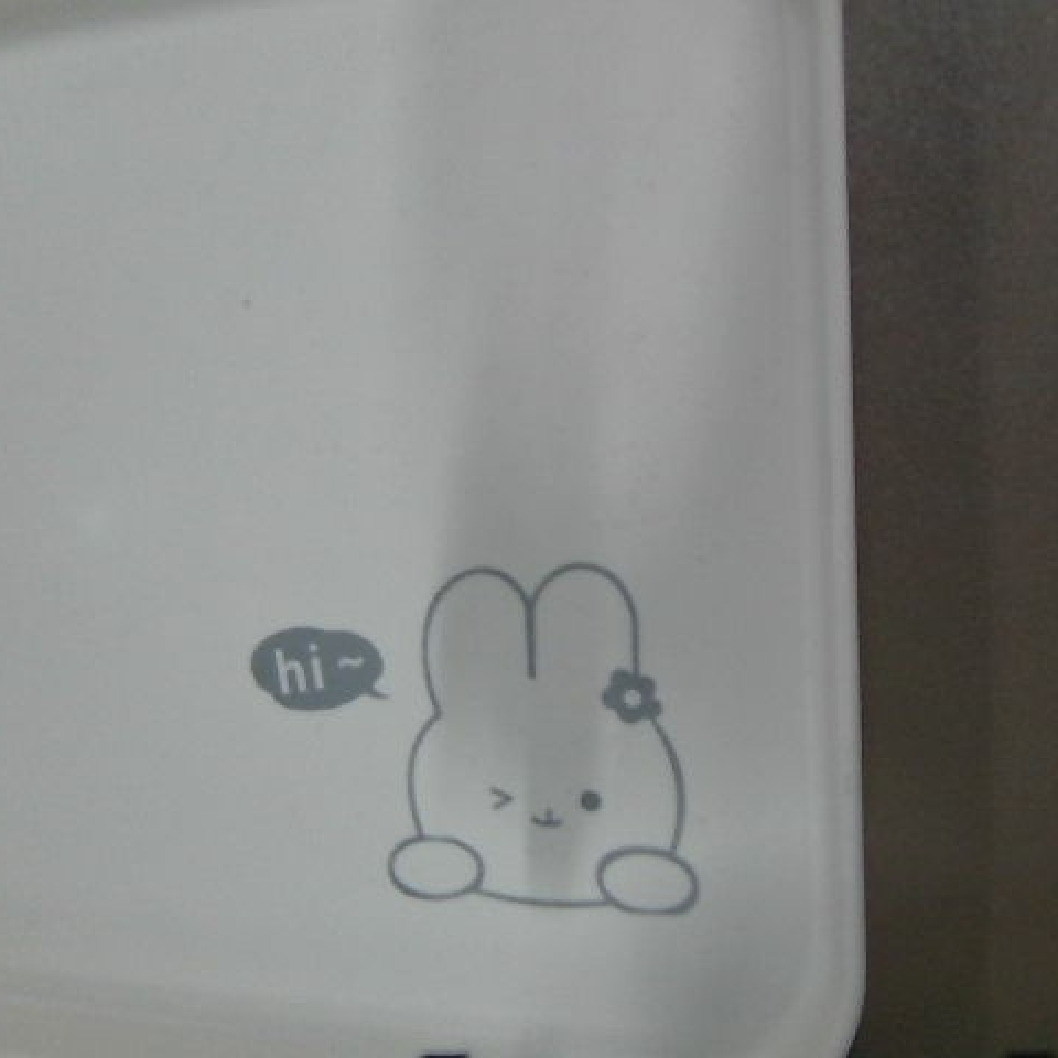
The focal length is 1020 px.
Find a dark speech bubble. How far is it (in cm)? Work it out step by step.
Pixel: (305, 666)
Opposite edges: (318, 629), (318, 708)
Apparent size = 708 - 629 = 79 px
Real size: about 1.5 cm
Distance from the camera = focal length * real size / apparent size = 1020 * 1.5 / 79 = 19.4 cm
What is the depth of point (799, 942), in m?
0.175
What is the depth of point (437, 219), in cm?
19.0
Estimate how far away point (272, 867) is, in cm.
20.2
